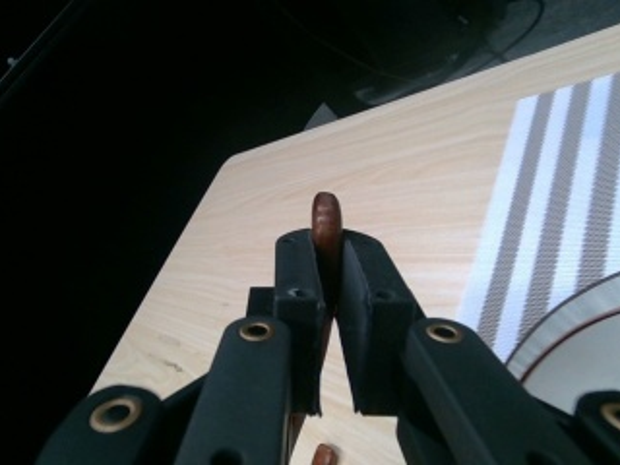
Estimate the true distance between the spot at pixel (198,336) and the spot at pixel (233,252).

4.3 in

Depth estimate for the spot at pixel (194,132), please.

51.6 in

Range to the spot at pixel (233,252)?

20.0 in

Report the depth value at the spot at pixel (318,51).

59.6 in

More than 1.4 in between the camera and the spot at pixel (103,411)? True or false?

True

